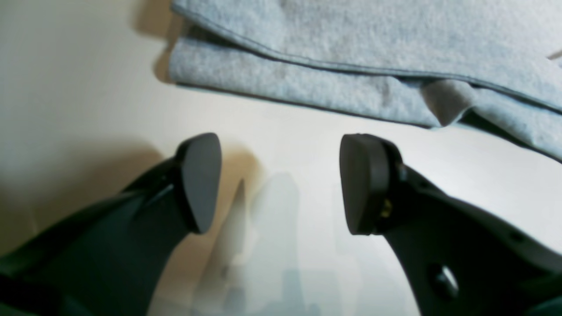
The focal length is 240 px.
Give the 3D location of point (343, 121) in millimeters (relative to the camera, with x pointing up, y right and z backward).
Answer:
(29, 43, -178)

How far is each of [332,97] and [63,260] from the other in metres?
0.162

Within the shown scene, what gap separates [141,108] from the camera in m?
0.168

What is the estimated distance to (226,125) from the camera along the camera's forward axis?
0.170 meters

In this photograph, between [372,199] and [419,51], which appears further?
[419,51]

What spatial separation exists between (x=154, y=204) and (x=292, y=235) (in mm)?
106

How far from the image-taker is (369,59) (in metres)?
0.176

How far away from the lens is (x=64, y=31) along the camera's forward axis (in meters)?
0.174

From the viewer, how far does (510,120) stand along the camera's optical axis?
7.27 inches

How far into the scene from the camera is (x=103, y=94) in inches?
6.60

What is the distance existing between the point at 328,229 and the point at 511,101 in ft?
0.587

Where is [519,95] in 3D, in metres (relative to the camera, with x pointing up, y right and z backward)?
(0.052, 0.185, -0.185)

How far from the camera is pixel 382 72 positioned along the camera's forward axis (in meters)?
0.176

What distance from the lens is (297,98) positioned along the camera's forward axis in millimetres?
171

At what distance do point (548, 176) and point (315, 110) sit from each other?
191 mm

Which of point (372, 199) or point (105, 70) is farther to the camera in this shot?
point (105, 70)

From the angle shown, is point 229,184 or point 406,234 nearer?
point 406,234
